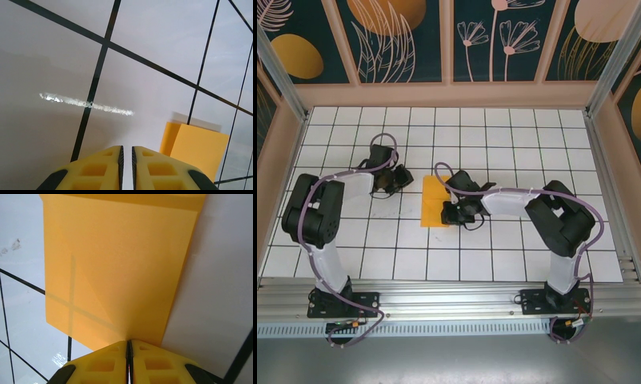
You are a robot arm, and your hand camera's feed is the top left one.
the paper near (198, 147) side relative to gripper (left/right) = right
approach-axis distance from fingertips to the paper near (198, 147) (centimetres) = 4.7
